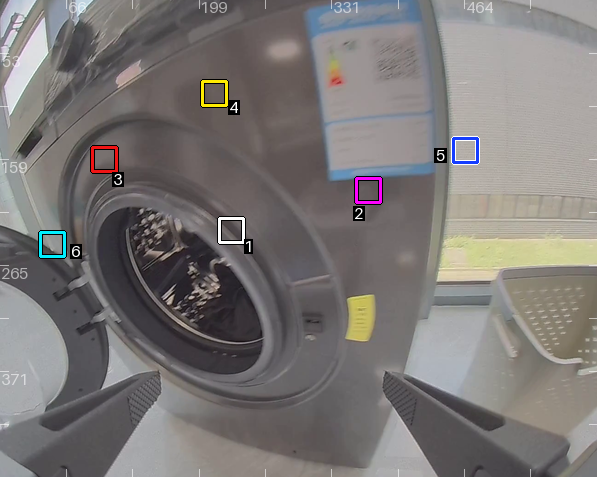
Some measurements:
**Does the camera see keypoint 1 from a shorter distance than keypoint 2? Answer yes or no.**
No

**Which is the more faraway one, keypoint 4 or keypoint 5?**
Keypoint 5

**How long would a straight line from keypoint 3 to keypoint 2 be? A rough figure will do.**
Around 250 millimeters

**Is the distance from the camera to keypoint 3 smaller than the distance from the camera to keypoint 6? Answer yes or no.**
Yes

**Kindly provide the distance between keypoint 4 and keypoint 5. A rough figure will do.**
Around 762 millimeters

